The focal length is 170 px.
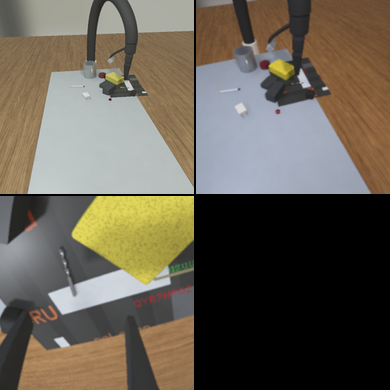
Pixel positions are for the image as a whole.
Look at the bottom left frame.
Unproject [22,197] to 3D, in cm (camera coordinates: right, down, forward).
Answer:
(-5.9, -7.6, 11.3)

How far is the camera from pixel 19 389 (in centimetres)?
216.1

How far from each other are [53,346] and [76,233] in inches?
7.98

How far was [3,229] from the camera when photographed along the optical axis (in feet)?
0.367

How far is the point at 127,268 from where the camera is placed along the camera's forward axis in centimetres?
12.8

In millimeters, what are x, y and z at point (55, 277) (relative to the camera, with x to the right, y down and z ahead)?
(-44, -18, 182)

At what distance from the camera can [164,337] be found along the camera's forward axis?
4.149 ft

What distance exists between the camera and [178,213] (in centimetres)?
10.0

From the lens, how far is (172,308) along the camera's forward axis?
0.672ft

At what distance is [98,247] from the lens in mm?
119

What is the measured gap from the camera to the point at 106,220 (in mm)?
107

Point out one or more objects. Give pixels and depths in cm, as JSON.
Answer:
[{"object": "plug", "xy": [9, 317], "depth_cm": 18.8}, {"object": "sponge", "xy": [156, 204], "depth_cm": 9.8}]
